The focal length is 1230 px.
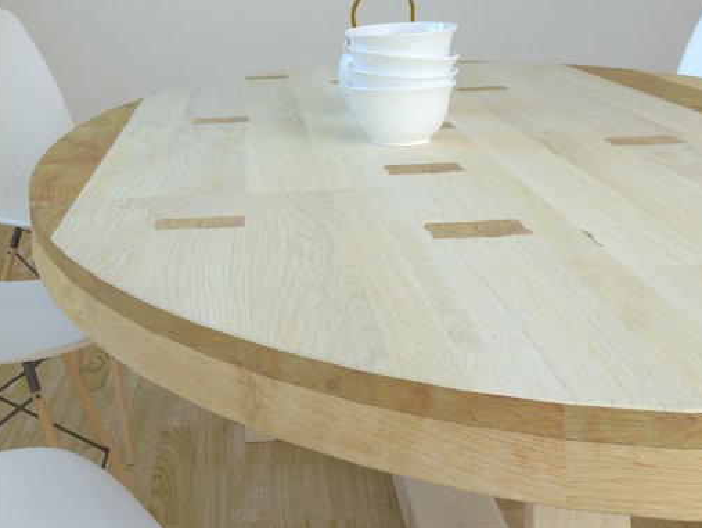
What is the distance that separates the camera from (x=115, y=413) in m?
2.73

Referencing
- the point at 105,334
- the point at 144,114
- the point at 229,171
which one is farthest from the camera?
the point at 144,114

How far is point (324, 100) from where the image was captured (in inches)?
85.6

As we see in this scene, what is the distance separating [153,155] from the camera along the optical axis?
5.41 feet

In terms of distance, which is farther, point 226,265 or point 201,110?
point 201,110

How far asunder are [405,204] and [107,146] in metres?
0.61

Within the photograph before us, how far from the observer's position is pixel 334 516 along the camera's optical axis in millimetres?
2254

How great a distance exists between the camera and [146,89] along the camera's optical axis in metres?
5.04

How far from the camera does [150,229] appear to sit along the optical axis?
122 cm

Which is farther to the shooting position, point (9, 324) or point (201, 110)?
point (201, 110)

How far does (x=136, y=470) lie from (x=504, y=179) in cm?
129

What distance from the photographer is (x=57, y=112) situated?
110 inches

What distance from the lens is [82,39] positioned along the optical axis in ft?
16.3

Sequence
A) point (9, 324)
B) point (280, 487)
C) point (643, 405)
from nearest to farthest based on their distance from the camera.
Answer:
point (643, 405), point (9, 324), point (280, 487)

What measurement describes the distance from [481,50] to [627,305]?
4.30 m

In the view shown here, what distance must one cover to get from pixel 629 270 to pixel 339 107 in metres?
1.11

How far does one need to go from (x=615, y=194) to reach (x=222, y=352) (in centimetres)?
57

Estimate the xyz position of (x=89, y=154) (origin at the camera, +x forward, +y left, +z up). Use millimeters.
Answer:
(1678, 363, 150)

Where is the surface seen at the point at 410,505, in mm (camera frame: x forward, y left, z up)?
(2093, -93, -388)

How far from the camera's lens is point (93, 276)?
41.8 inches

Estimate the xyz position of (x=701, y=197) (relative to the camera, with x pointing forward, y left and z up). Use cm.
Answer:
(129, -35, 7)

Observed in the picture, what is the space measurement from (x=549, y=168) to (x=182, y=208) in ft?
1.47

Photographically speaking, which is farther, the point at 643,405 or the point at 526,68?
the point at 526,68
